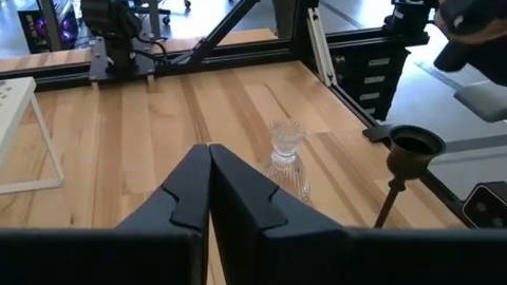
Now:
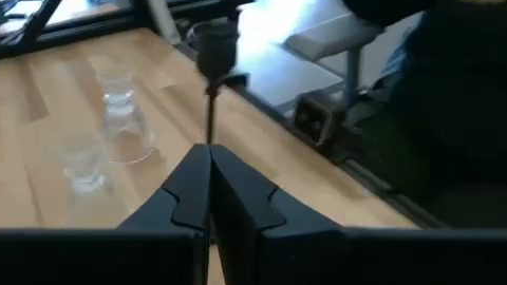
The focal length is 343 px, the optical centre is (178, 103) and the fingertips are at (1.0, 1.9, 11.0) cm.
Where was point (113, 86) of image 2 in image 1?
[285, 139]
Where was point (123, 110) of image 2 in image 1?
[287, 159]
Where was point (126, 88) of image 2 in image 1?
[295, 143]
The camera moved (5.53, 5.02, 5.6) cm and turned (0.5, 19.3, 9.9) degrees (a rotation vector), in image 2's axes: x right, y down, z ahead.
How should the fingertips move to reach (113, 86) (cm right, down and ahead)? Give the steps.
In image 1: (285, 139)
Lens distortion: small
Corrected for the turn = (285, 139) rotated by (-0.5, -19.3, -9.9) degrees = (171, 132)
Disparity in x = 171 - 113 = 58 px
Pixels from centre = 171 - 178 = -7 px
Depth = (focal length · move right - pixels from centre · move ahead) / disparity = (343 · 5.53 - (-7) · 5.6) / 58 = (1896.79 - (-39.2)) / 58 = 1935.99 / 58 = 33.4 cm
Right of the camera = (x - centre x) · depth / focal length = (113 - 178) · 33.4 / 343 = -6.3 cm
Down from the camera = (y - centre y) · depth / focal length = (86 - 103) · 33.4 / 343 = -1.7 cm
From the fingertips = (right, down, depth) - fingertips = (-6.3, -1.7, 33.4) - (1.0, 1.9, 11.0) = (-7.3, -3.6, 22.4) cm
Between the fingers? no
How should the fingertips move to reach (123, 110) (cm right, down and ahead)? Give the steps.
In image 1: (287, 159)
Lens distortion: small
Corrected for the turn = (287, 159) rotated by (-0.5, -19.3, -9.9) degrees = (176, 150)
Disparity in x = 176 - 123 = 53 px
Pixels from centre = 176 - 178 = -2 px
Depth = (focal length · move right - pixels from centre · move ahead) / disparity = (343 · 5.53 - (-2) · 5.6) / 53 = (1896.79 - (-11.2)) / 53 = 1907.99 / 53 = 36.0 cm
Right of the camera = (x - centre x) · depth / focal length = (123 - 178) · 36.0 / 343 = -5.8 cm
Down from the camera = (y - centre y) · depth / focal length = (110 - 103) · 36.0 / 343 = 0.7 cm
From the fingertips = (right, down, depth) - fingertips = (-5.8, 0.7, 36.0) - (1.0, 1.9, 11.0) = (-6.8, -1.2, 25.0) cm
Between the fingers? no
